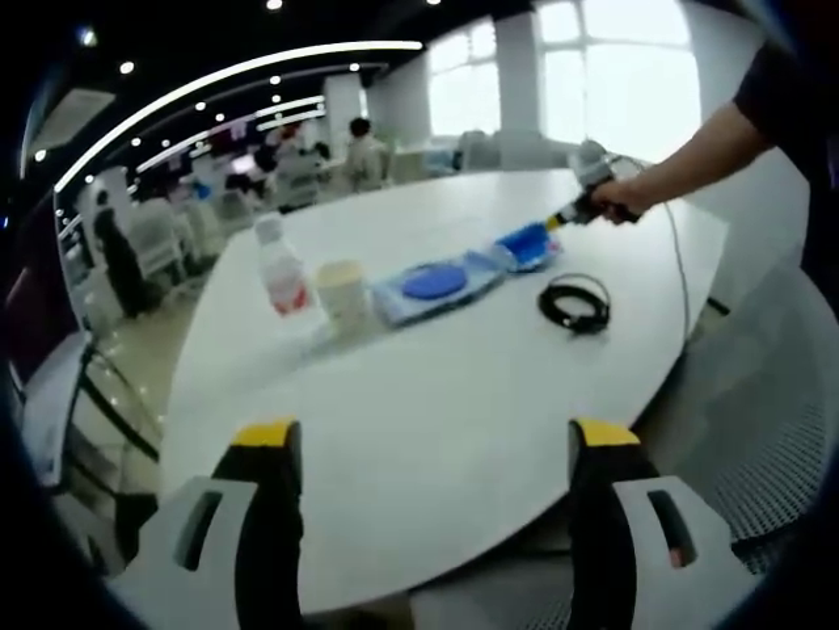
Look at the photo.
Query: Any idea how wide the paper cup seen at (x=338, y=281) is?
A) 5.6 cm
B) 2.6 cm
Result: A
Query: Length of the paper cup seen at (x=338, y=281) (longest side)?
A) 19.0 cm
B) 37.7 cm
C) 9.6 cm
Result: C
